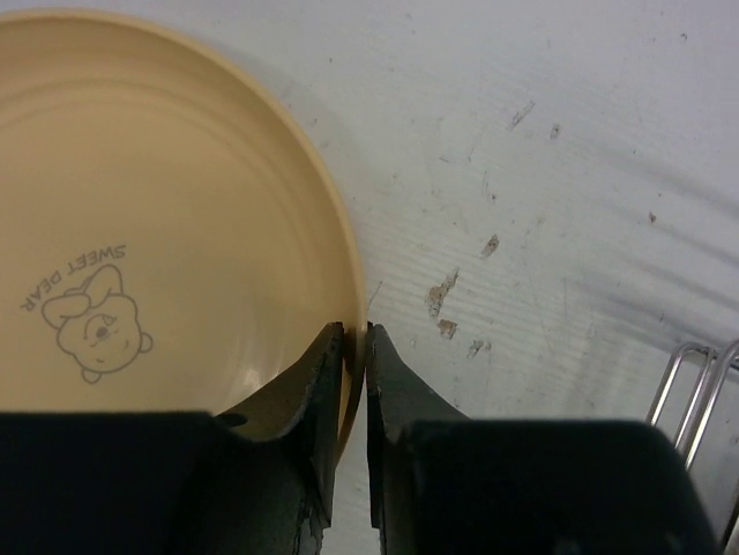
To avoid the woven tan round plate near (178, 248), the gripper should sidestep right.
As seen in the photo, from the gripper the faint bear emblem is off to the left.
